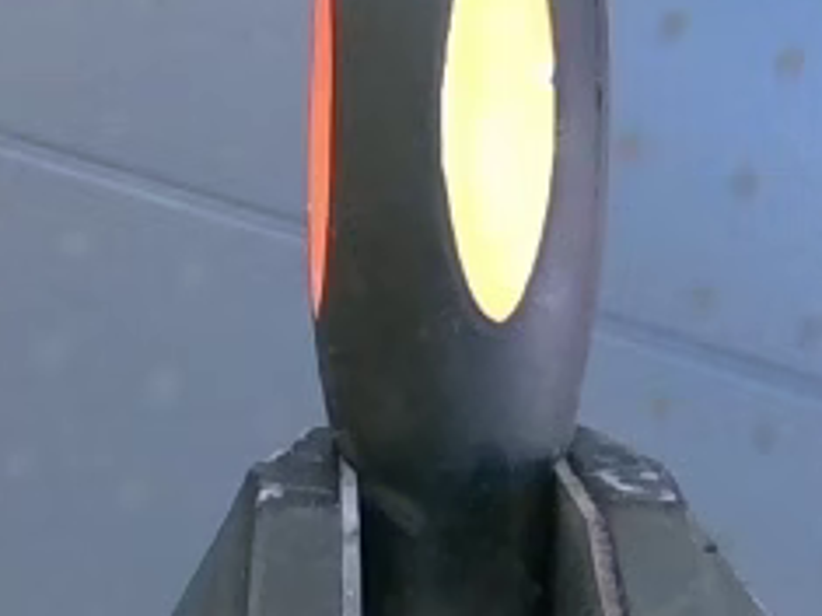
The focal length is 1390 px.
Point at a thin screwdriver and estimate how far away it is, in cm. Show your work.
Location: (459, 124)
Opposite edges: (323, 362), (585, 362)
Apparent size = 585 - 323 = 262 px
True size: about 2.2 cm
Depth = focal length * true size / apparent size = 1390 * 2.2 / 262 = 11.7 cm
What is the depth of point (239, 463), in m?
0.289
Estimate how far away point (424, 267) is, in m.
0.111
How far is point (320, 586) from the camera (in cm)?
9.8
